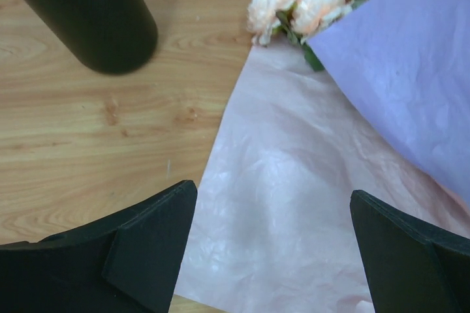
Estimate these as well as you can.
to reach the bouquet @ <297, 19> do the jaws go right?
Yes.
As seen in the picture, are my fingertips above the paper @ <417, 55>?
No.
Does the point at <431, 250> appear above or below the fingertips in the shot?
Below.
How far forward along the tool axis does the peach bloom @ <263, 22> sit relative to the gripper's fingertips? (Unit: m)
Around 0.240 m.
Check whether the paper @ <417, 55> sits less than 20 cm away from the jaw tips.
No.
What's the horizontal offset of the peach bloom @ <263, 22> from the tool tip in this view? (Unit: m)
Left by 0.011 m.
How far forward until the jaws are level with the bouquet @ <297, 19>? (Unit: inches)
Around 9.3 in.
